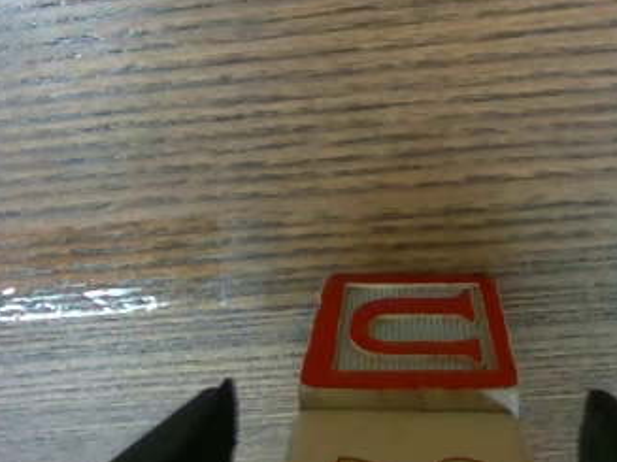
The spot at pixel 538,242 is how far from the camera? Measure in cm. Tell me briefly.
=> About 10.1 cm from the camera.
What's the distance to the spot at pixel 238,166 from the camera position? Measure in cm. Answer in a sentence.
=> It's 10.3 cm away.
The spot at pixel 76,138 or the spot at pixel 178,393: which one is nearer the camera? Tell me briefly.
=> The spot at pixel 76,138, it seems.
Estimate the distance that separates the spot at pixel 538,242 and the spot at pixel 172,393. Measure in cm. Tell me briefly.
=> Roughly 7.6 cm.
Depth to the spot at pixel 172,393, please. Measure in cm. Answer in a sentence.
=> It's 12.7 cm away.
